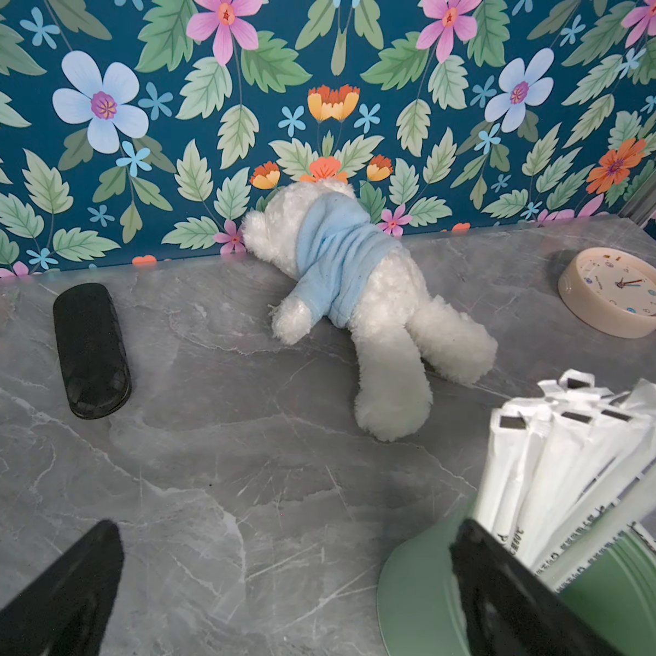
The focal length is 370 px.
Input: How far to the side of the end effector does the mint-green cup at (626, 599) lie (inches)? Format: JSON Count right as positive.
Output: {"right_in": 6.3}
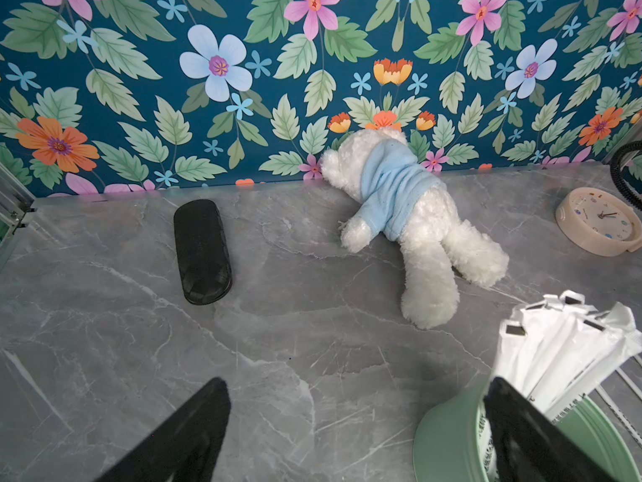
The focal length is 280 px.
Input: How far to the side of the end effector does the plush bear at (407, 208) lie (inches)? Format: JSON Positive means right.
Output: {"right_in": 2.4}
